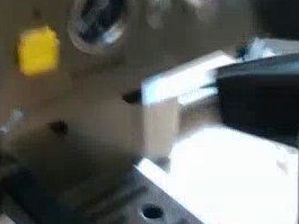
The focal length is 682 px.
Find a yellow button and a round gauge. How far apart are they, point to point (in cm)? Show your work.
Yellow button: pixel (37, 49), depth ≈ 33.1 cm
Round gauge: pixel (102, 11), depth ≈ 35.8 cm
Difference in the image plane ≈ 3.7 cm
Depth difference = 35.8 - 33.1 = 2.7 cm
Distance = √(difference in the image plane² + depth difference²) = √(3.7² + 2.7²) = 4.6 cm
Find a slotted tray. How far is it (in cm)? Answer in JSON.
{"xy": [175, 223], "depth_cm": 54.9}
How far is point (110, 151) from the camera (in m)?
0.581
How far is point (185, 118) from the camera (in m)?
0.777
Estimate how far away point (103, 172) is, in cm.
58.6
